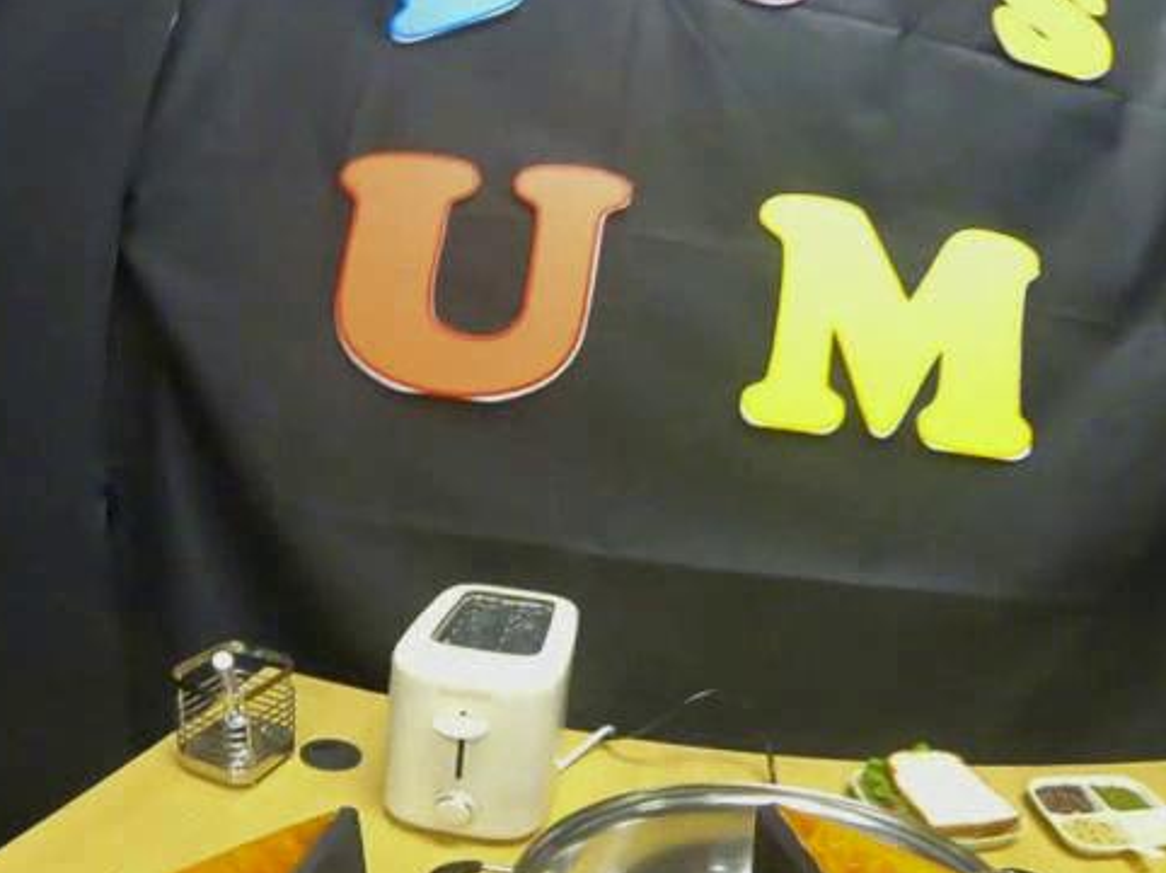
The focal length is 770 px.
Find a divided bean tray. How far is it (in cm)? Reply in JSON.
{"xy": [1101, 806], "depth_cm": 55.6}
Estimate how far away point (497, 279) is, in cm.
78.9
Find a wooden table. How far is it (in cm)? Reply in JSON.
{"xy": [102, 842], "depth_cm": 38.3}
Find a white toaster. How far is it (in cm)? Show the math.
Pixel: (482, 707)
Edges: (388, 697), (562, 725)
Span in pixels = √((562 − 388)² + (725 − 697)²) = 176 px
Actual span ≈ 11.9 cm
Distance from the camera = focal length × actual span / span in pixels = 770 × 11.9 / 176 = 52.1 cm
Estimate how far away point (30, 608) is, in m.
0.63
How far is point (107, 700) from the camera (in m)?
0.73
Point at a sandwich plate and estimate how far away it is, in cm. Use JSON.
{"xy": [944, 789], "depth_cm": 57.6}
